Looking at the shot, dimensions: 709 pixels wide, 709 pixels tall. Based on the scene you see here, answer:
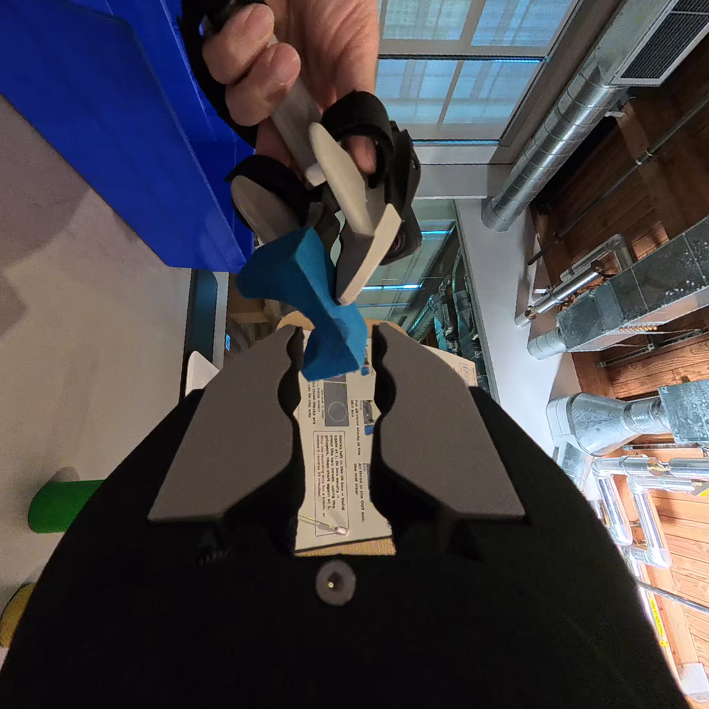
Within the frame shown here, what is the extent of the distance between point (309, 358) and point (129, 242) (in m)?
0.29

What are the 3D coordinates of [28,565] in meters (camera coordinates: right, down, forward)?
(-0.203, 0.130, 0.202)

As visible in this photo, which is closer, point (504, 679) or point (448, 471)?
point (504, 679)

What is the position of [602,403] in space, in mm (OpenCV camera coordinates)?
(1734, 344, 2480)

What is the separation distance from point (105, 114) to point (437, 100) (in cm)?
351.0

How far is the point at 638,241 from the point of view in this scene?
275.1 cm

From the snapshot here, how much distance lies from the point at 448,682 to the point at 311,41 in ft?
0.73

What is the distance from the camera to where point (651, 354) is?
2.72 meters

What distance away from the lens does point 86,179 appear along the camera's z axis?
257mm

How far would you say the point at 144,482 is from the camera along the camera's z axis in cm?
6.8

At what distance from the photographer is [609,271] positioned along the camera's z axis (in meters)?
2.60

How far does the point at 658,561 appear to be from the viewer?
232.5 cm

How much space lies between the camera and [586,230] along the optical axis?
10.628ft

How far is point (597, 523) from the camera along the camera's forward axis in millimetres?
65

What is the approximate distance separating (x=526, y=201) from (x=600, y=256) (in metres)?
0.91

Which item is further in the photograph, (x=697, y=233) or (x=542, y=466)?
(x=697, y=233)

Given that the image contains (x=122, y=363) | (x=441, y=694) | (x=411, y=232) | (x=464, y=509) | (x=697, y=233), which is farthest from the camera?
(x=697, y=233)

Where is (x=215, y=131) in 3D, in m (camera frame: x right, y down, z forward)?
(-0.189, -0.298, 0.437)

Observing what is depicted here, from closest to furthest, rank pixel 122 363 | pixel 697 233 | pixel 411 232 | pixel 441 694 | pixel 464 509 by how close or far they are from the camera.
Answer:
pixel 441 694, pixel 464 509, pixel 411 232, pixel 122 363, pixel 697 233

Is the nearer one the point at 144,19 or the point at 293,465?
the point at 293,465

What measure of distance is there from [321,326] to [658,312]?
2490mm

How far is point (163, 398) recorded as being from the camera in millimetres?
385

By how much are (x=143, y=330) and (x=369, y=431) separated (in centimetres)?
31.6
